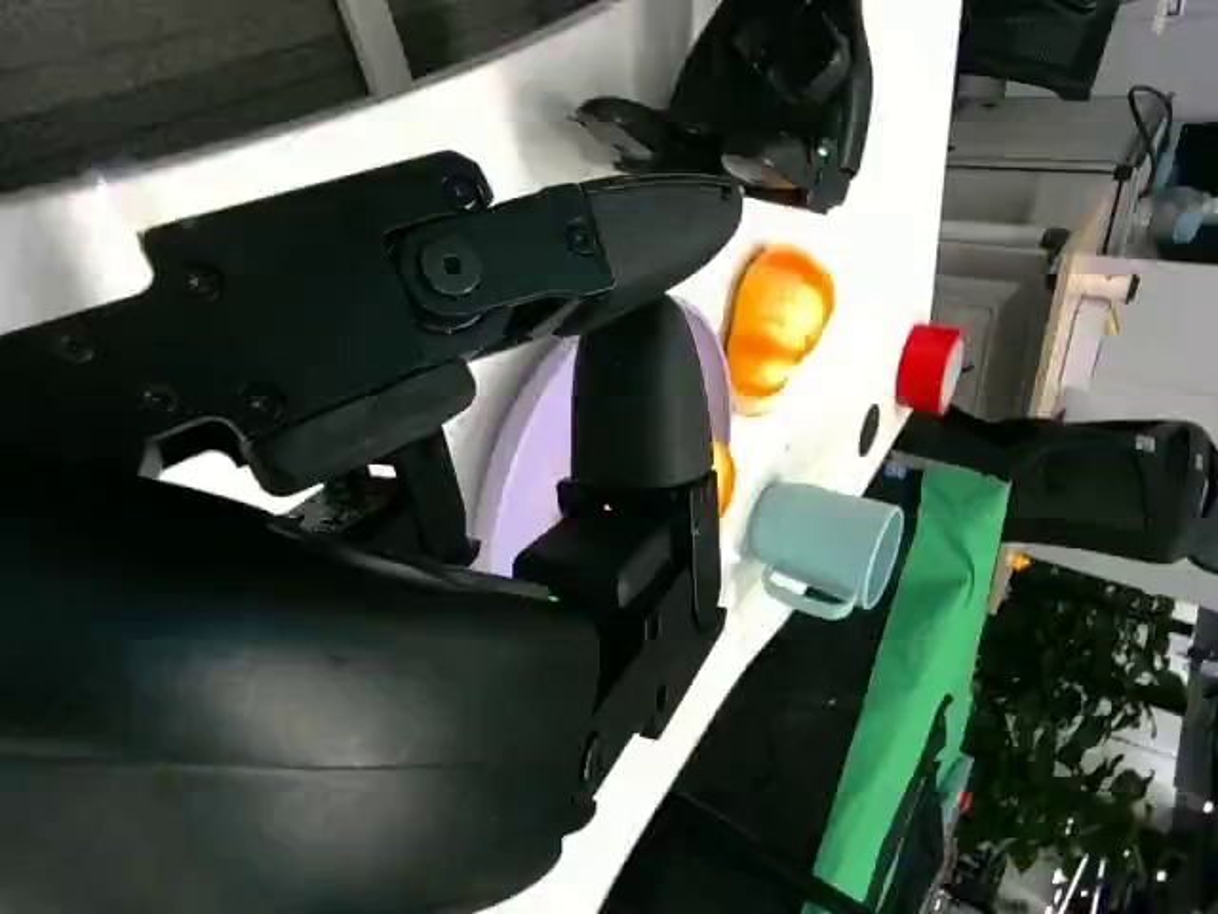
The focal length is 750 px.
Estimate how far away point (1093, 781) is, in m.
3.738
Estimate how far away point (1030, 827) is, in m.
3.788
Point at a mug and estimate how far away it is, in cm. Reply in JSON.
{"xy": [826, 541], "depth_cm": 53.3}
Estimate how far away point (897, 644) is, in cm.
99.5
